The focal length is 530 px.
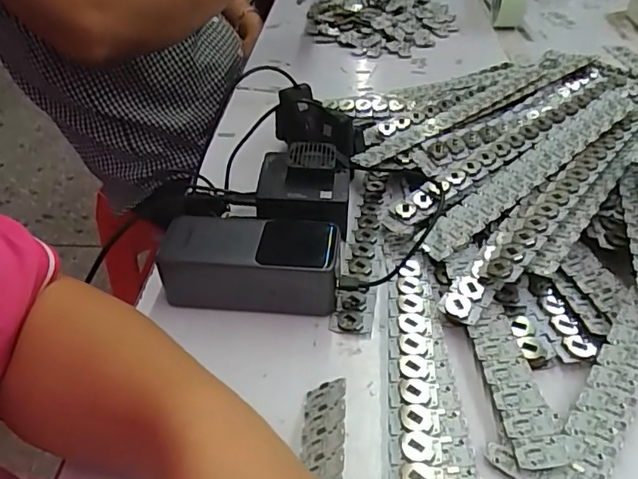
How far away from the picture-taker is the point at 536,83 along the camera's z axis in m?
0.559

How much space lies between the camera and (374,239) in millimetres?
444

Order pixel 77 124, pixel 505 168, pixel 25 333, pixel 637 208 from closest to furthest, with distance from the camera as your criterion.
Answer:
pixel 25 333 → pixel 637 208 → pixel 505 168 → pixel 77 124

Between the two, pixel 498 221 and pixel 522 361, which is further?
pixel 498 221

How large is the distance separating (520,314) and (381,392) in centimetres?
11.5

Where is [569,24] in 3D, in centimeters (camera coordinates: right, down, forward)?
(40.0, -34.3, 84.6)

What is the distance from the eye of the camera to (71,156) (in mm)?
2029

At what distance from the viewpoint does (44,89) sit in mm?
776

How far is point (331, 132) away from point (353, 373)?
0.235 metres

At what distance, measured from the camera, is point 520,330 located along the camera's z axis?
0.363m

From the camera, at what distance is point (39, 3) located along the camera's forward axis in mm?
612

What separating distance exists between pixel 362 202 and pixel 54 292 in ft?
0.891

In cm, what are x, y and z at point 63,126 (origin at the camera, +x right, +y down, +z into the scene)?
(-39.6, -17.6, 82.7)

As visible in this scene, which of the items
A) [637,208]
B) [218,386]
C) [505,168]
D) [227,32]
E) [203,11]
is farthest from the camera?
[227,32]

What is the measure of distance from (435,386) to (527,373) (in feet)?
0.197

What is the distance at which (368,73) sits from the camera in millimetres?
720

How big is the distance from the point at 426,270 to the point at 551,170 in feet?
0.468

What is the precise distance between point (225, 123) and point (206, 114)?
0.211 metres

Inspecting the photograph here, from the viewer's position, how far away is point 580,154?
45.6 cm

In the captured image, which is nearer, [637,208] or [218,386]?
[218,386]

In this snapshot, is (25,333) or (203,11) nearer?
(25,333)

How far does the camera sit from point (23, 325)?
297mm

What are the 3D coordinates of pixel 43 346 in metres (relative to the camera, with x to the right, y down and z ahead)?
(-0.150, 0.058, 0.290)
